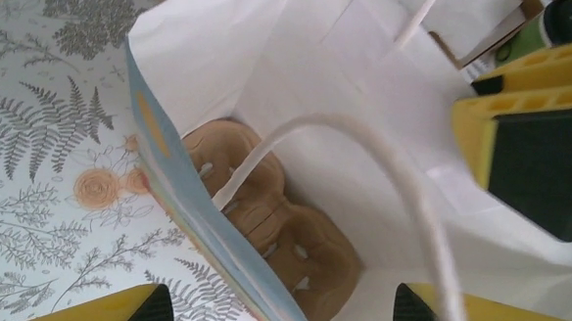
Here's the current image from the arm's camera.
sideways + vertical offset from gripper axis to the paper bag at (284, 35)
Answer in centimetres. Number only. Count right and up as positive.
[0.2, 3.8]
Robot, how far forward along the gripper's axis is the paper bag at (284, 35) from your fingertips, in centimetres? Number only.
18.5
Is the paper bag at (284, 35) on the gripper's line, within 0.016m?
No
